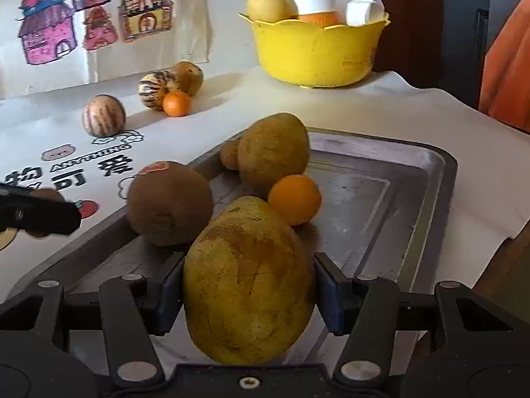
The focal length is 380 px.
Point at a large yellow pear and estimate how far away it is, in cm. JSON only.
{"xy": [248, 277], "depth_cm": 10.8}
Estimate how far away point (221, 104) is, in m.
0.48
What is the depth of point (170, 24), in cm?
51.5
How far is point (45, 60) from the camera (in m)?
0.44
